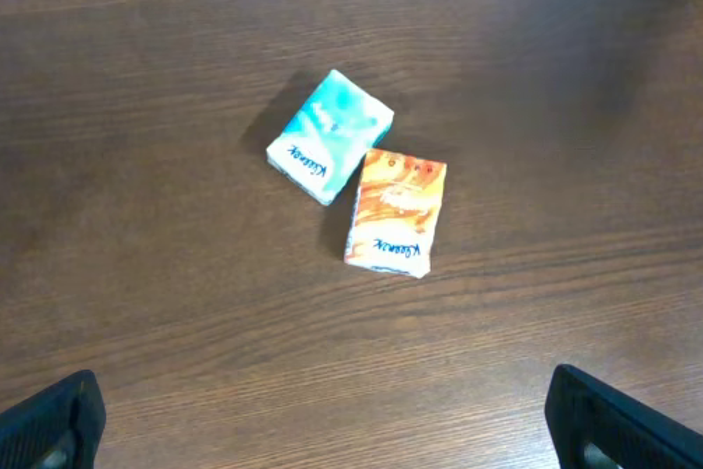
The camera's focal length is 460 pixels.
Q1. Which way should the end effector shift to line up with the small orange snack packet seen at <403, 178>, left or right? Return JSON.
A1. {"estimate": "right"}

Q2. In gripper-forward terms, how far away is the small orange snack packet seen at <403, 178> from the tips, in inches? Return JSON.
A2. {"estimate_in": 8.1}

